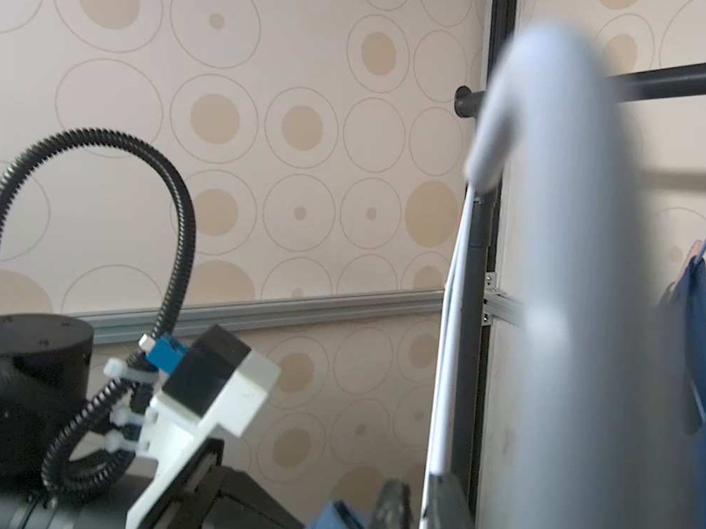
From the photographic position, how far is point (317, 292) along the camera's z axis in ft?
2.372

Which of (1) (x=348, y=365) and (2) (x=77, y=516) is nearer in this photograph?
(2) (x=77, y=516)

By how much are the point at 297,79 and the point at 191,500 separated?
20.35 inches

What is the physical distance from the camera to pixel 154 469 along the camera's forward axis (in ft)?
0.928

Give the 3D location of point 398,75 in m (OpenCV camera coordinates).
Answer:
(0.073, -0.269, 0.703)

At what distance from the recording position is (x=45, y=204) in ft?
1.893

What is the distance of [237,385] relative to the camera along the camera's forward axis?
0.242 metres

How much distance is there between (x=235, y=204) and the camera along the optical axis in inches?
25.69

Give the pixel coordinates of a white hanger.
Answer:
[573,250]

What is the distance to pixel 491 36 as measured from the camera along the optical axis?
0.739 meters

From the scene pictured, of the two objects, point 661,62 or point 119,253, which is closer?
point 661,62

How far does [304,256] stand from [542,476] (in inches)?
26.31

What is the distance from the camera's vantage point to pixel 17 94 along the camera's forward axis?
0.547 metres

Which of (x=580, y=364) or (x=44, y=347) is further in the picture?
(x=44, y=347)

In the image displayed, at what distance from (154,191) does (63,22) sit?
18.9cm

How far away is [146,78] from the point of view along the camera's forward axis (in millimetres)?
585

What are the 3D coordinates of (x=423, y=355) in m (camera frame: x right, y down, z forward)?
(0.127, 0.145, 0.821)

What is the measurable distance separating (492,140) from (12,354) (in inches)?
9.82
